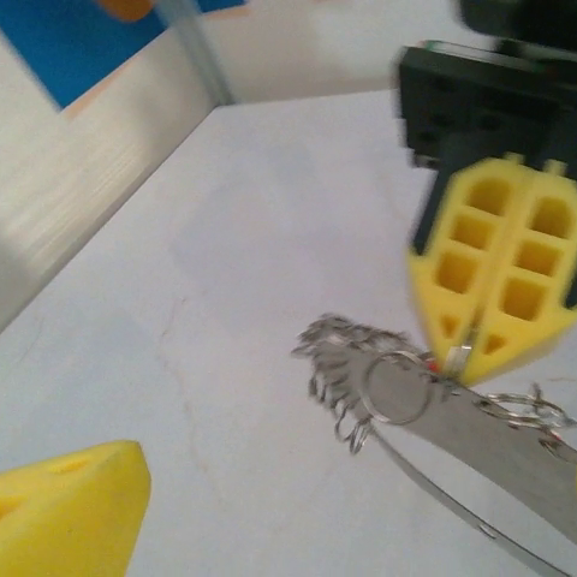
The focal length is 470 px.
Operator: Along the gripper's pointing direction, how far is the fingertip plane from the flat metal strip near x=475, y=444?
(A) 0.008 m
(B) 0.003 m
(C) 0.036 m
(D) 0.016 m
Robot: C
Operator: How far across, left or right, is the flat metal strip near x=475, y=444 from the jaws?
(A) 0.034 m left
(B) 0.034 m right
Robot: B
